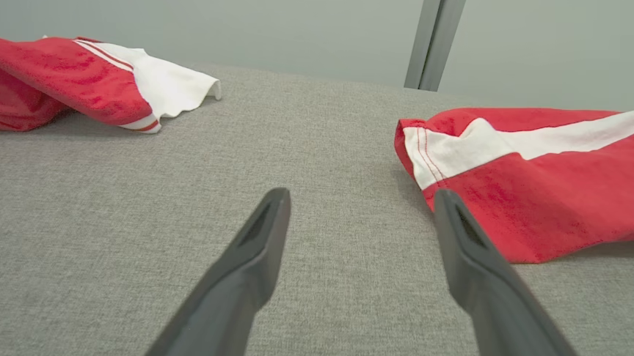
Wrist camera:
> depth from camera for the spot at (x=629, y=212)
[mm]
Approximately 212 millimetres.
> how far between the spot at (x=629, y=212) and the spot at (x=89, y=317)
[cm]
Close to 31.9 centimetres.
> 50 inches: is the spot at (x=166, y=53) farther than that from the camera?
no
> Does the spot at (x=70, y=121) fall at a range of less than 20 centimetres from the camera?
no
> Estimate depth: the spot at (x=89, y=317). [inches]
I'd estimate 7.0 inches.
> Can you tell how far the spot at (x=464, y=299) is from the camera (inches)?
Maybe 3.1 inches.
